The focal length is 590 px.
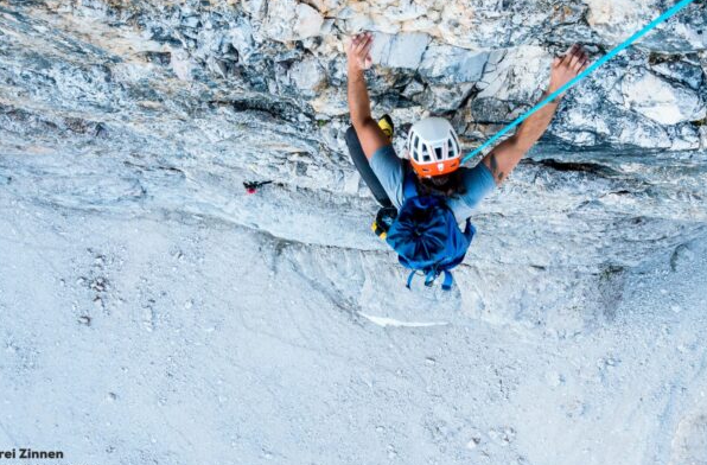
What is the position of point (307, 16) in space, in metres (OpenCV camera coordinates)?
(-0.26, -1.21, 3.26)

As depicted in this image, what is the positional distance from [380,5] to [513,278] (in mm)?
4568

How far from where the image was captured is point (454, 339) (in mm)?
7653

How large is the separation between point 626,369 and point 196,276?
215 inches

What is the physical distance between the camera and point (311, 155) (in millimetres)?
5317

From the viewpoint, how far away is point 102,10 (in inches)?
134

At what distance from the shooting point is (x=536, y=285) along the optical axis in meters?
7.02

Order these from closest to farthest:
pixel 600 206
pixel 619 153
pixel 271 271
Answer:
1. pixel 619 153
2. pixel 600 206
3. pixel 271 271

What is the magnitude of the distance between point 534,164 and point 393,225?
171 centimetres

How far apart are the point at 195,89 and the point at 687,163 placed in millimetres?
3536

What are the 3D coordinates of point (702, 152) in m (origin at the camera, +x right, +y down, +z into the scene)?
(2.24, -0.52, 3.85)

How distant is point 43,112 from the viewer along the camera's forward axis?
5479mm

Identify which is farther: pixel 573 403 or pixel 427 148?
pixel 573 403

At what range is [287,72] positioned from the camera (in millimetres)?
3873

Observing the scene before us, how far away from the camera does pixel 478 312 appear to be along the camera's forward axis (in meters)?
7.35

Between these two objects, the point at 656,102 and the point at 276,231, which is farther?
the point at 276,231

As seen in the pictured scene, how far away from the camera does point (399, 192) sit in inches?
150

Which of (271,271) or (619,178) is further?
(271,271)

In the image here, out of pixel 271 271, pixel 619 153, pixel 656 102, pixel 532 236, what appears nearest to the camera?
pixel 656 102

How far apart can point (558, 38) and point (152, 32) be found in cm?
245

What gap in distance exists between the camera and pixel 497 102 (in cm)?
387

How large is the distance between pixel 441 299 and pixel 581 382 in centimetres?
199

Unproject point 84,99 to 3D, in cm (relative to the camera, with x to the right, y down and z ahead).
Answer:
(-217, -108, 466)
